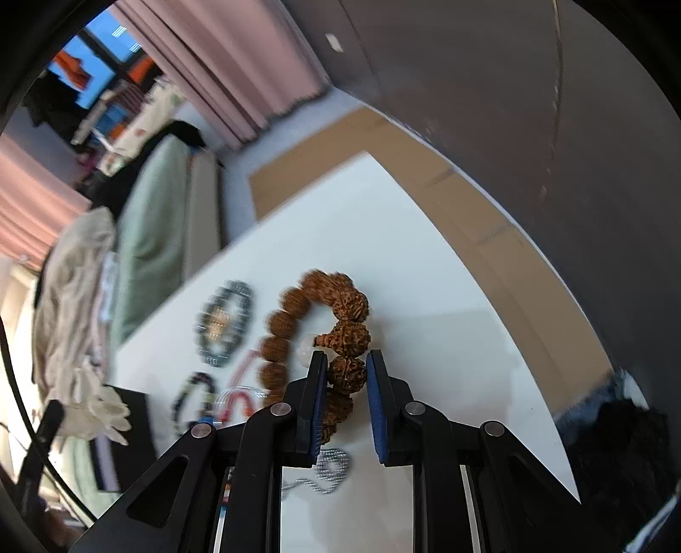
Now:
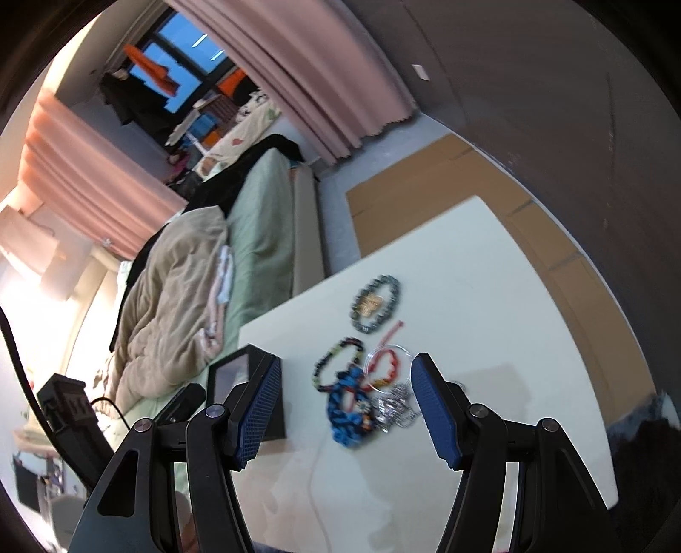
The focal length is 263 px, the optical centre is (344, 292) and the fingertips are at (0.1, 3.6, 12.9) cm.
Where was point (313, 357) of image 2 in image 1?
[169, 397]
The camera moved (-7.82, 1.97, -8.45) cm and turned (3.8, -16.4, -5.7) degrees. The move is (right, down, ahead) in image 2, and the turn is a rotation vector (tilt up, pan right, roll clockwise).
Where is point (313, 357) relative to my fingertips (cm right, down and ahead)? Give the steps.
Same point in image 1: (169, 397)
Lens distortion: too large to triangulate
Estimated depth ≈ 32.3 cm
Right of the camera ≈ -3.9 cm
Down from the camera ≈ 8.2 cm
From the fingertips = (right, down, depth) - fingertips = (-3.9, 8.2, 32.3) - (0.1, 3.6, 12.9) = (-4.0, 4.6, 19.4) cm
Would closing now pinch that exact spot? no
